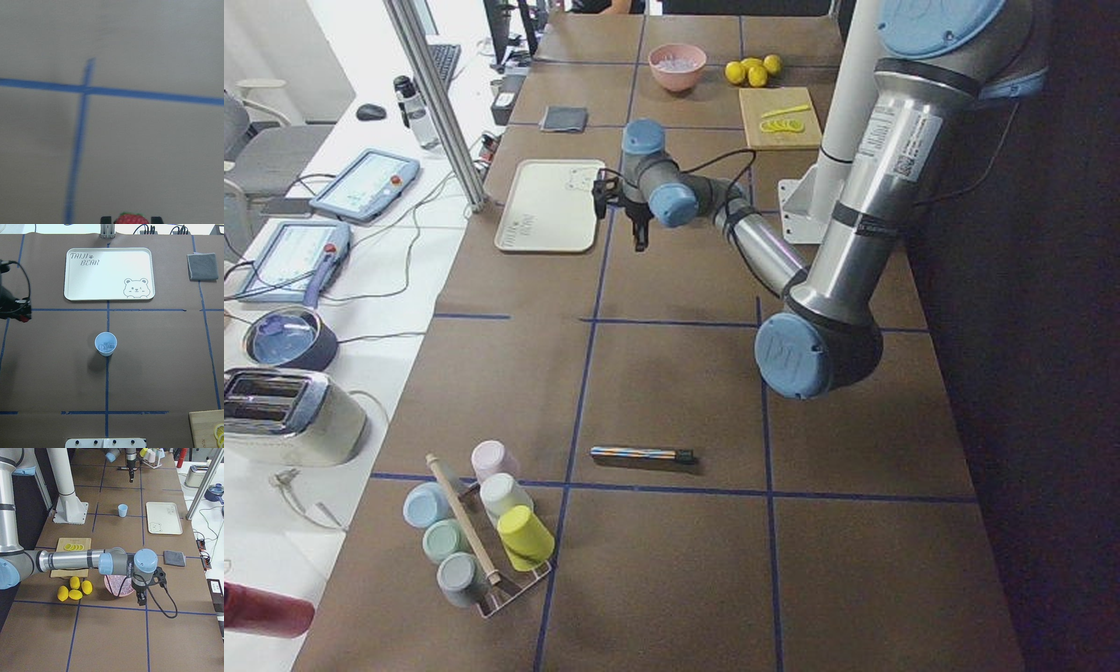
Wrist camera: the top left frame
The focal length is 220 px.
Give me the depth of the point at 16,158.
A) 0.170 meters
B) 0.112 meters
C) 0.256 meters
C)
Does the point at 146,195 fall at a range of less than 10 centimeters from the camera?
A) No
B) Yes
A)
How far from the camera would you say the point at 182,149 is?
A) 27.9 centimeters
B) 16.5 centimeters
A)
